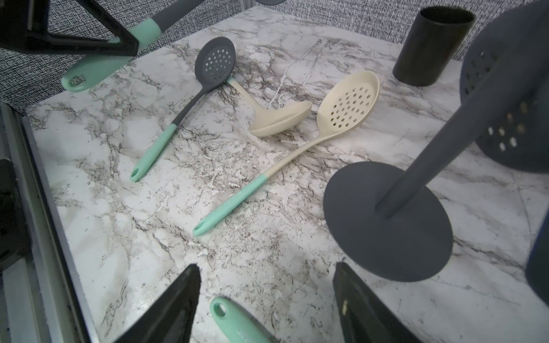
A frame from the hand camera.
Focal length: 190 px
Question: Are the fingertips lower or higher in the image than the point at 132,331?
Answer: higher

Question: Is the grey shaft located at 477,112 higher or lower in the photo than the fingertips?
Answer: higher

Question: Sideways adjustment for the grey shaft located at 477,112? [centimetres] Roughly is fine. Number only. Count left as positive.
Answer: -13

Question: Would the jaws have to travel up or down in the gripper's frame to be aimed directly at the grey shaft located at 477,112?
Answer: up

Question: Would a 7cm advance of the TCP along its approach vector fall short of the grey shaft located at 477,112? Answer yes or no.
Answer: no

